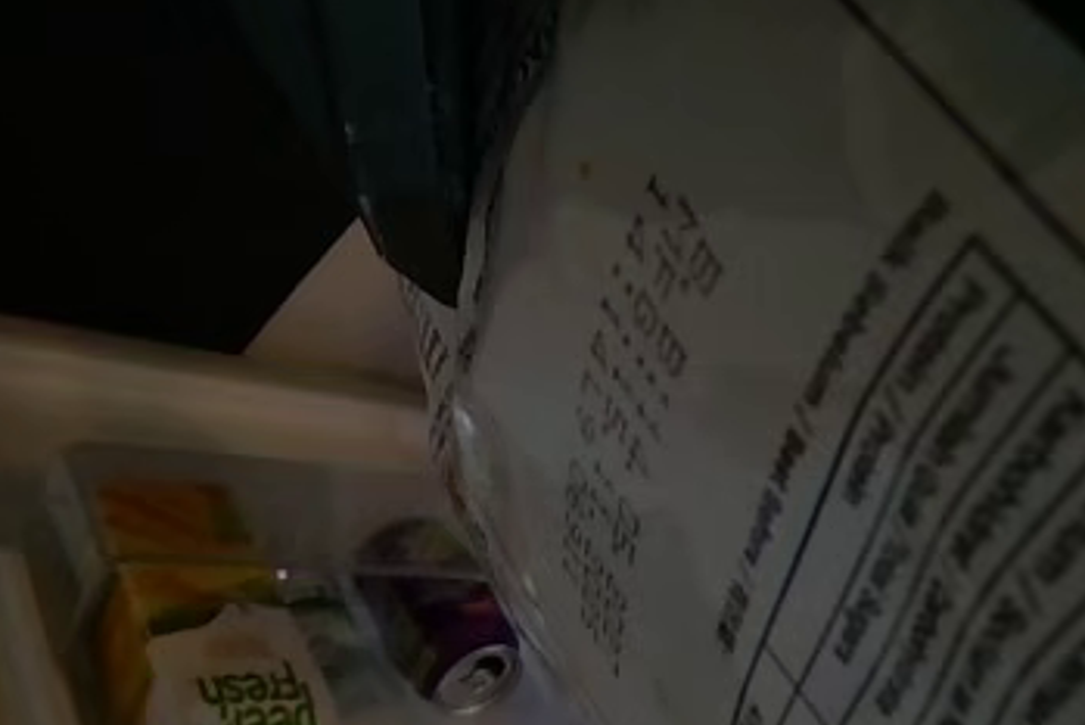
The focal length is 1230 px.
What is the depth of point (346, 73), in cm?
7.6
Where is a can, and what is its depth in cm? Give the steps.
Position in the image: (452, 639)
Edge pixels: (388, 527), (485, 705)
Apparent size = √((485 − 388)² + (705 − 527)²) = 203 px
True size ≈ 11.4 cm
Distance from the camera = focal length × true size / apparent size = 1230 × 11.4 / 203 = 69.1 cm
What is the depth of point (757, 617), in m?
0.076
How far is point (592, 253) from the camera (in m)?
0.080
